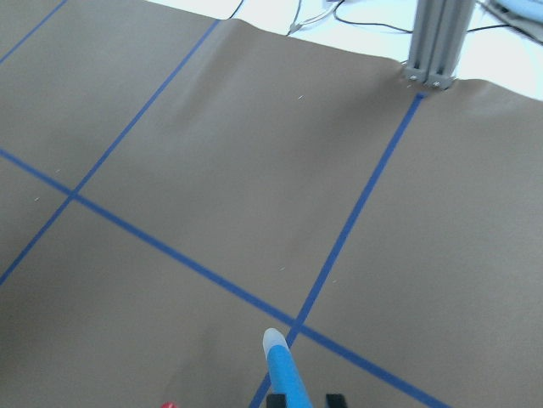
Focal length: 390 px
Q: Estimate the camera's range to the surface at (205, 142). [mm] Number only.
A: 584
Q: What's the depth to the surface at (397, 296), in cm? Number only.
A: 42.9
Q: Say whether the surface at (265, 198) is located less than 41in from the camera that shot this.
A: Yes.
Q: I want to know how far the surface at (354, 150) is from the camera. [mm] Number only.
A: 525
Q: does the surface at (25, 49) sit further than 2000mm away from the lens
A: No.
